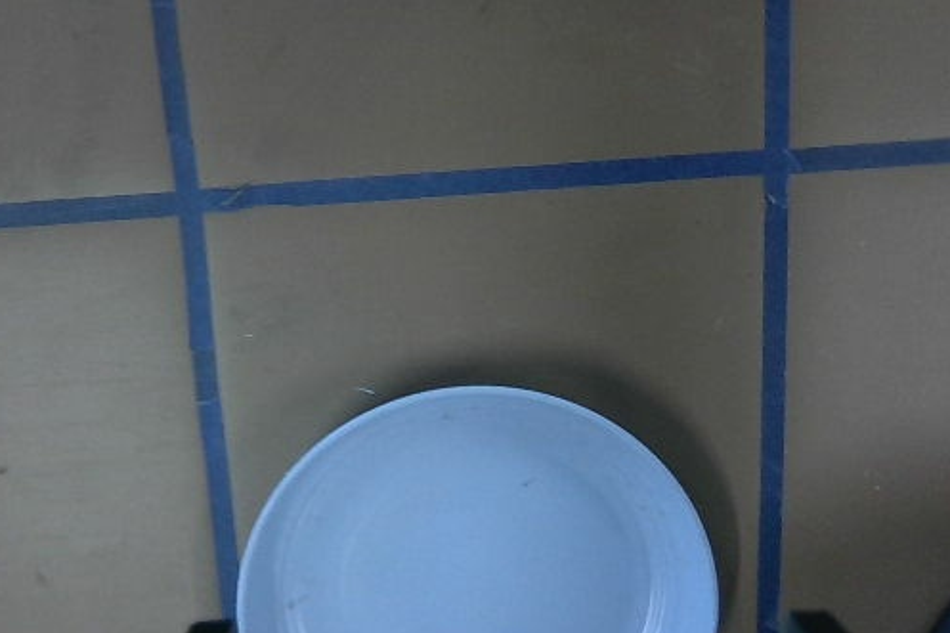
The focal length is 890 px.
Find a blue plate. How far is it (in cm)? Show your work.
Location: (476, 593)
Opposite edges: (241, 580), (713, 580)
Size in the image = 713 − 241 = 472 px
Actual size ≈ 19.5 cm
Depth = focal length × actual size ÷ size in the image = 890 × 19.5 ÷ 472 = 36.8 cm
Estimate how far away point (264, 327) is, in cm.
37.1
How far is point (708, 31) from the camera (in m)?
0.346
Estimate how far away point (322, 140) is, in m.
0.356
